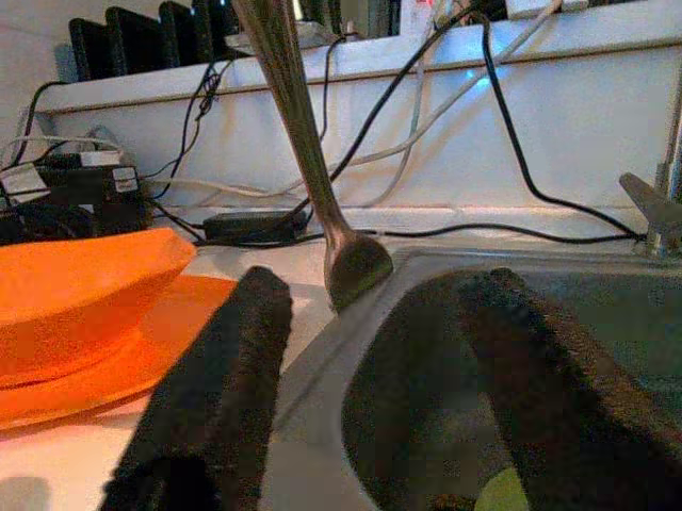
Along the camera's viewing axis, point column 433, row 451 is 395 millimeters out.
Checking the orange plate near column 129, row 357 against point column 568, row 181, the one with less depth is the orange plate near column 129, row 357.
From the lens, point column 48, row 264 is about 334 millimeters away.
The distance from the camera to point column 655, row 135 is 437 millimeters.
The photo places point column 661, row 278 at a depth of 394 millimeters.
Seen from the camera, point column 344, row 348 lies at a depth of 277 millimeters.
